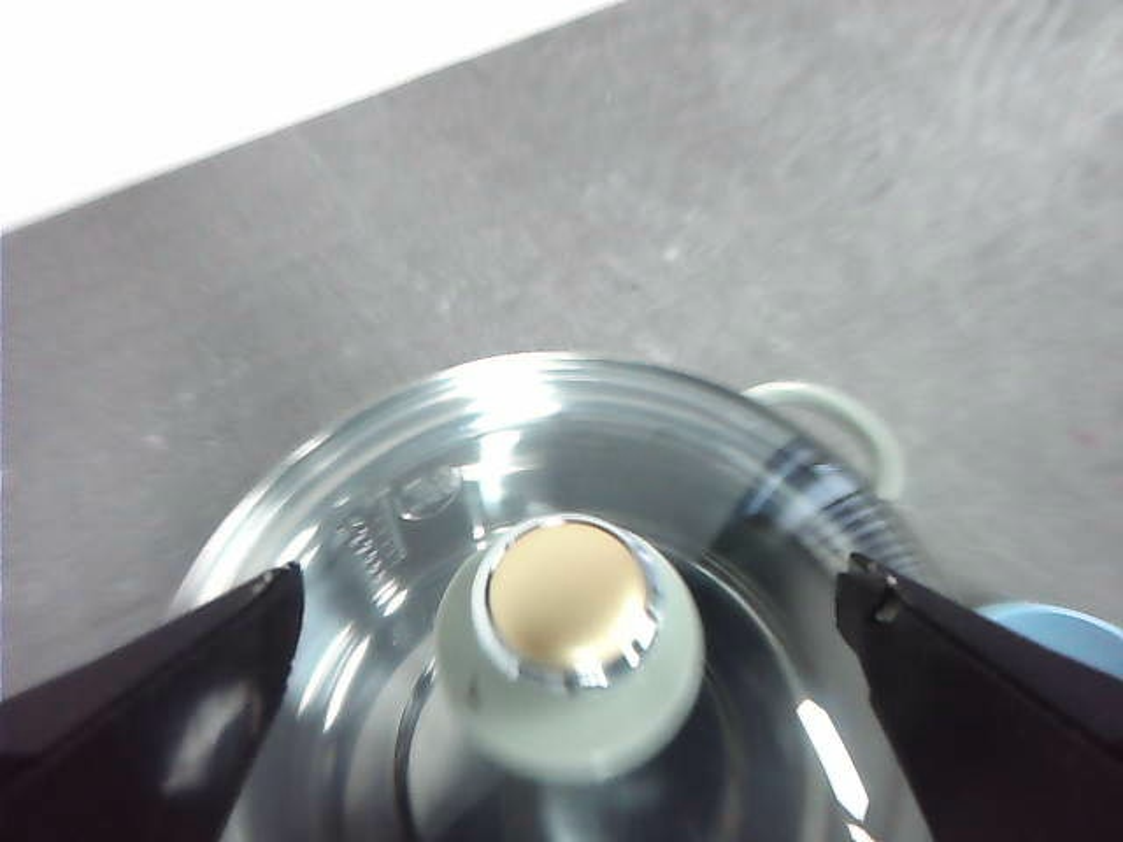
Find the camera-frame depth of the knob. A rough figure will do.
18 cm
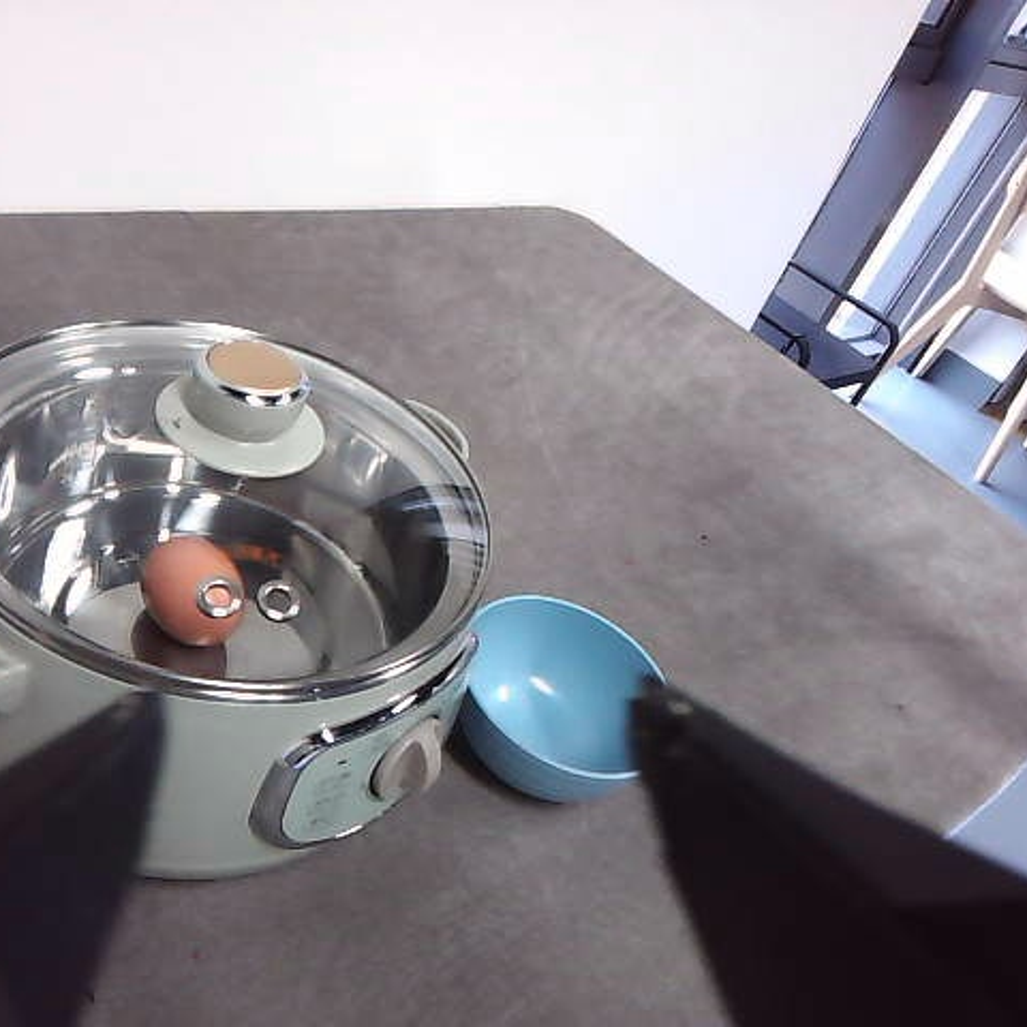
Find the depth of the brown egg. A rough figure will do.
45 cm
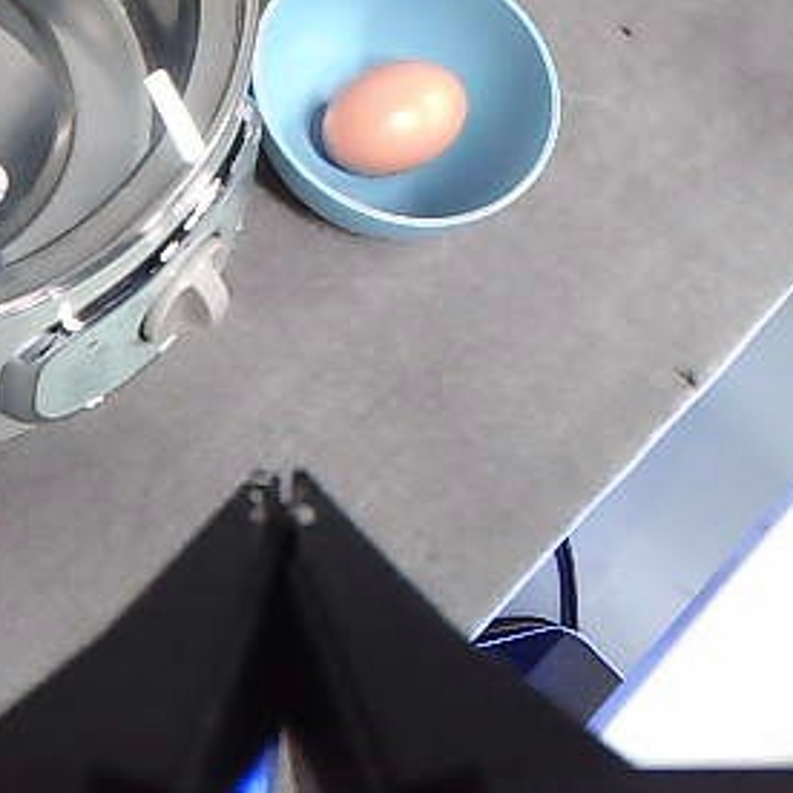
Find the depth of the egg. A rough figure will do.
50 cm
